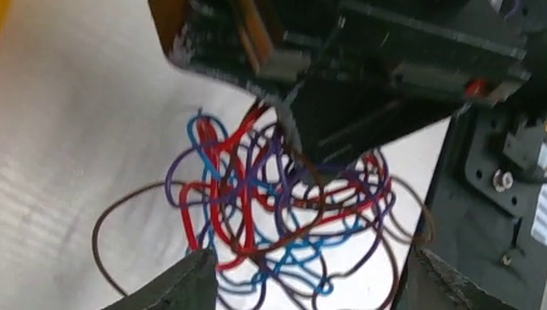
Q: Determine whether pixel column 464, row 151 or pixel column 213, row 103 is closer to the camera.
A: pixel column 213, row 103
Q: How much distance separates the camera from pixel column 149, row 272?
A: 24.9 cm
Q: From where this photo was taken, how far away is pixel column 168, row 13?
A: 11.5 cm
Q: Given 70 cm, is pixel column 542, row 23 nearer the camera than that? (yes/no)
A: yes
